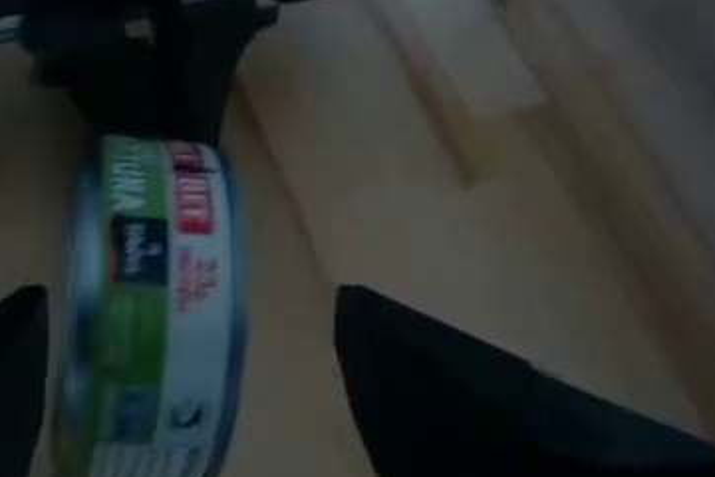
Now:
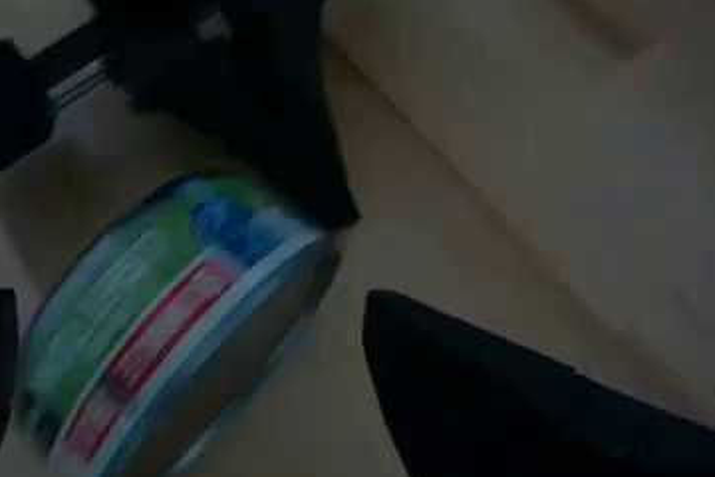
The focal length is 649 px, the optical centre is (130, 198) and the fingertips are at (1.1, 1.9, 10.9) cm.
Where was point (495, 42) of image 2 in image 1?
[372, 135]
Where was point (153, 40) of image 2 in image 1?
[77, 19]
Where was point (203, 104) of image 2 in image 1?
[108, 95]
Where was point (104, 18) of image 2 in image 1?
out of view
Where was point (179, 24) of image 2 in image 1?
[109, 12]
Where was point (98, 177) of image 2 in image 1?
out of view
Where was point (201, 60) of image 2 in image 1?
[117, 55]
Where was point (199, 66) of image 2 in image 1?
[113, 60]
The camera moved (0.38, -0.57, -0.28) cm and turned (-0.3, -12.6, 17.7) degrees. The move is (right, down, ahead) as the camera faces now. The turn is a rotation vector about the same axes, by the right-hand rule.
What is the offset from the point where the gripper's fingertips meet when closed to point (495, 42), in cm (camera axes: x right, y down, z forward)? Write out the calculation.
Match in image 1: (372, 135)
Lens distortion: small, but there's too little parallax to triangulate reliably
Estimated depth ≈ 22.6 cm
Right of the camera ≈ 12.9 cm
Down from the camera ≈ -5.5 cm
From the fingertips = (right, down, depth) - fingertips = (12.9, -5.5, 22.6) - (1.1, 1.9, 10.9) = (11.8, -7.4, 11.7) cm
Would closing now pinch that exact spot? no
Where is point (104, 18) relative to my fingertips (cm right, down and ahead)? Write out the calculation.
Match in image 1: out of view, so can't triangulate
Estimated depth ≈ 18.6 cm
Right of the camera = (x - centre x) × depth / focal length = (104 - 130) × 18.6 / 649 = -0.7 cm
Down from the camera = (y - centre y) × depth / focal length = (18 - 198) × 18.6 / 649 = -5.2 cm
From the fingertips = (right, down, depth) - fingertips = (-0.7, -5.2, 18.6) - (1.1, 1.9, 10.9) = (-1.8, -7.1, 7.7) cm
Would closing now pinch that exact spot? no
